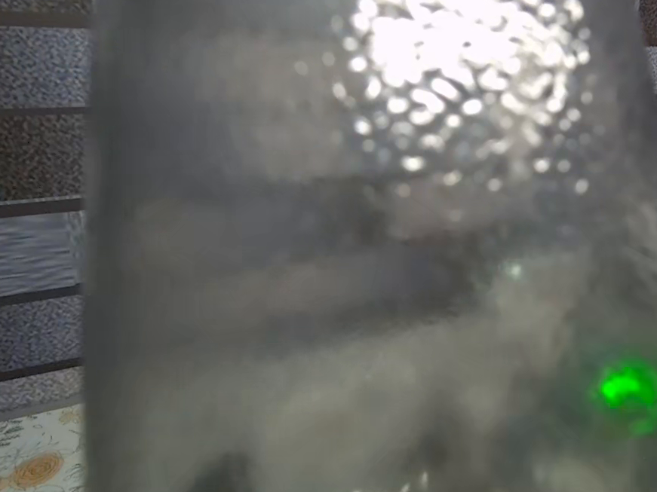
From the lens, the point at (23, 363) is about 66.8 cm away.
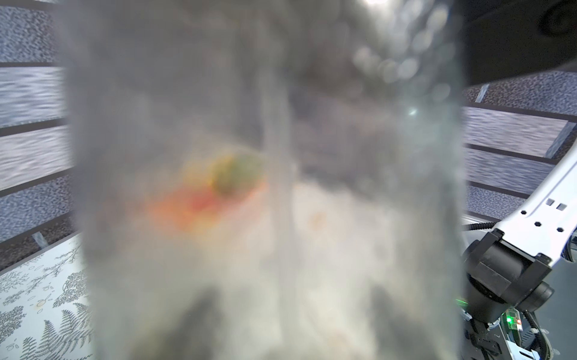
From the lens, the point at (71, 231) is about 45.4 cm away.
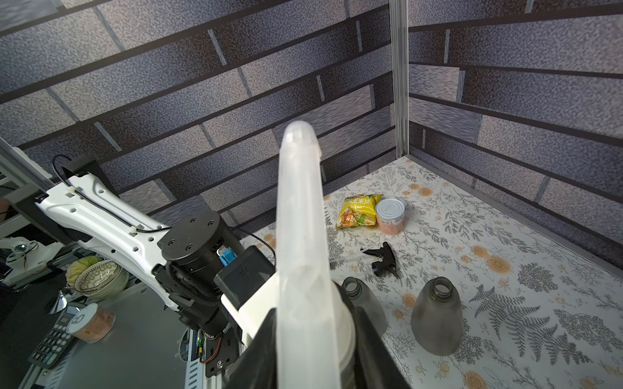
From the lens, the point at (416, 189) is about 69.2 cm away.
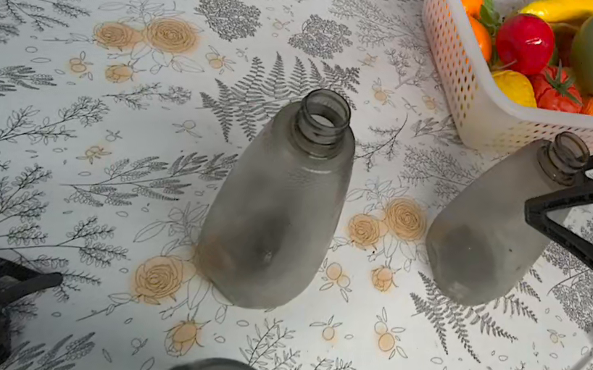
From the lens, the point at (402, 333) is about 36.9 cm away.
